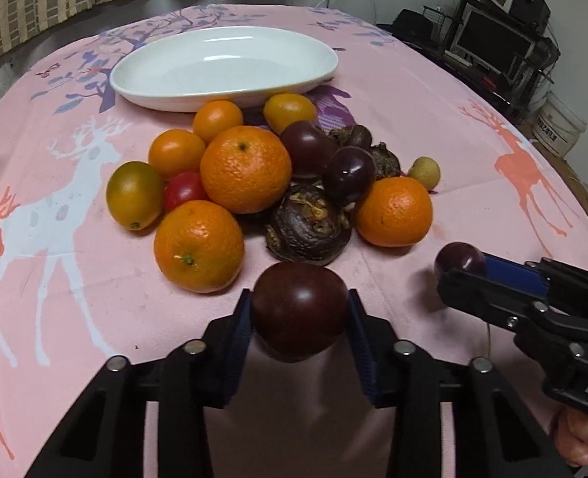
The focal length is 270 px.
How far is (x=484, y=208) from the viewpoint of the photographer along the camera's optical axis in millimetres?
184

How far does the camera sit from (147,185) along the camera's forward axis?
0.415ft

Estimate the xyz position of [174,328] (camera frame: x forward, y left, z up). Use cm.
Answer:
(11.4, 5.7, -4.3)

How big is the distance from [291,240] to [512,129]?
1.422 feet

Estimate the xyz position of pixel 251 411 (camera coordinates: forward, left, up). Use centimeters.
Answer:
(9.7, 1.9, -7.4)

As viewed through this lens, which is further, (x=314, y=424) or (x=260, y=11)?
(x=260, y=11)

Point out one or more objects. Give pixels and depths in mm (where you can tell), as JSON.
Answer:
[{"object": "dark red plum", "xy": [299, 315], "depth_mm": 94}, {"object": "white bucket", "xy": [560, 128]}, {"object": "rack", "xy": [541, 79]}, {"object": "empty white oval dish", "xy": [224, 71], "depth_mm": 258}, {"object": "cherry", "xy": [460, 258], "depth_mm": 106}]

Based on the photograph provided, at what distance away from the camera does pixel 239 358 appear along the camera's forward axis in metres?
0.085

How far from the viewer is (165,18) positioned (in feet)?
1.396

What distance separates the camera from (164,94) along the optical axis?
0.163 meters

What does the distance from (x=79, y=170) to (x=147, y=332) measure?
152 millimetres

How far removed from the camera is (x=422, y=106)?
0.892ft

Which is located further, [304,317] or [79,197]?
[79,197]

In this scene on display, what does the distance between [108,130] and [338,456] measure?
289 millimetres

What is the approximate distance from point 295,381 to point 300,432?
0.080 feet

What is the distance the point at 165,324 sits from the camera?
0.374ft

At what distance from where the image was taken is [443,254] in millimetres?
113

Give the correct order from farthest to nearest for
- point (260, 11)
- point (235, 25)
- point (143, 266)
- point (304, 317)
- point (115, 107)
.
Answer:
1. point (260, 11)
2. point (235, 25)
3. point (115, 107)
4. point (143, 266)
5. point (304, 317)
